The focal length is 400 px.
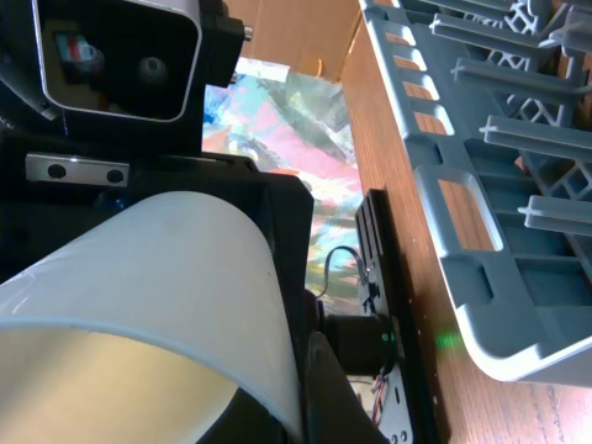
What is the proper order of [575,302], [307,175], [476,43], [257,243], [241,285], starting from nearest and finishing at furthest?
[241,285]
[257,243]
[575,302]
[476,43]
[307,175]

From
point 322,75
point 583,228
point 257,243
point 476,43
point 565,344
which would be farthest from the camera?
point 322,75

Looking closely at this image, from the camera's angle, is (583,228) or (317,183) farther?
(317,183)

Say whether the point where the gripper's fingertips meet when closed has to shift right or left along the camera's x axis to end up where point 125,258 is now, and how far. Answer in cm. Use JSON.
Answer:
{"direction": "left", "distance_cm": 3.2}

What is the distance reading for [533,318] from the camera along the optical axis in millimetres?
195

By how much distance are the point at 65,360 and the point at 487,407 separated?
0.31 meters

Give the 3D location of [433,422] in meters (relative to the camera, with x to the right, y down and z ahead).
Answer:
(0.126, 0.184, 0.367)

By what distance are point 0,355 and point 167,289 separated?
1.95 inches

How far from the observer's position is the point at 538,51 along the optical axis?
0.27m

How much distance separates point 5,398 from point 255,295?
63 millimetres

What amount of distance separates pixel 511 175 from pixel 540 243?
0.173 ft

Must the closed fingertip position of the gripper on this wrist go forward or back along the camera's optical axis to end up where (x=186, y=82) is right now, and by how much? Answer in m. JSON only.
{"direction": "forward", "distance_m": 0.033}

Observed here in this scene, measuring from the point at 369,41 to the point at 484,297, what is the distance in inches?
22.79

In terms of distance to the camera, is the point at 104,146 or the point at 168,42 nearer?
the point at 168,42

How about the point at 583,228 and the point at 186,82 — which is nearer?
the point at 186,82

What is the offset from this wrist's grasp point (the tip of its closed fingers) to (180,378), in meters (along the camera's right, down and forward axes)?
(-0.031, 0.009, 0.017)

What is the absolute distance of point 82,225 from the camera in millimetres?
156

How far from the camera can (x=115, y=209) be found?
0.527 feet

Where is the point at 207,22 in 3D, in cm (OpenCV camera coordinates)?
(-2.6, -5.9, 11.7)

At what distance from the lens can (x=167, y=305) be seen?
0.210ft

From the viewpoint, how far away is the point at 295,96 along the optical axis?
847 millimetres

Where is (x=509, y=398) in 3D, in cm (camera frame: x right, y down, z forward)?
(15.3, 12.6, 28.6)

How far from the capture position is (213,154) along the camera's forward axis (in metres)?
0.17

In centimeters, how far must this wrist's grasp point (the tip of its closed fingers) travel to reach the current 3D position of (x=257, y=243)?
3.6

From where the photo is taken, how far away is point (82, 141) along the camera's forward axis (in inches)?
5.76

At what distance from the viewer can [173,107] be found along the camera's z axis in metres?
0.14

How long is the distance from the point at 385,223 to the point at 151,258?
0.45m
